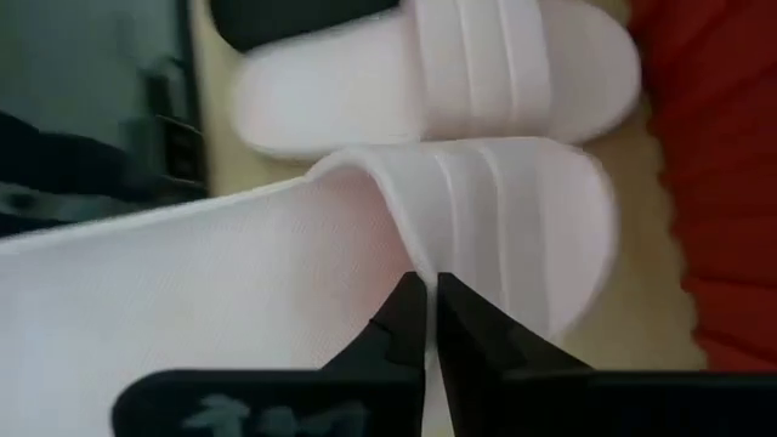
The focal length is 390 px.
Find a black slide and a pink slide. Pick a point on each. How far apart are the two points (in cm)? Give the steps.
Black slide: at (255, 22), depth ~ 27.4 cm
Pink slide: at (449, 68), depth ~ 20.9 cm
Offset in the image plane ~ 13.9 cm
Depth offset = 27.4 - 20.9 = 6.5 cm
Distance = sqrt(offset in the image plane**2 + depth offset**2) = sqrt(13.9**2 + 6.5**2) = 15.3 cm
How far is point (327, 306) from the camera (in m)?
0.134
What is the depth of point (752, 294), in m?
0.179
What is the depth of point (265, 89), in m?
0.264
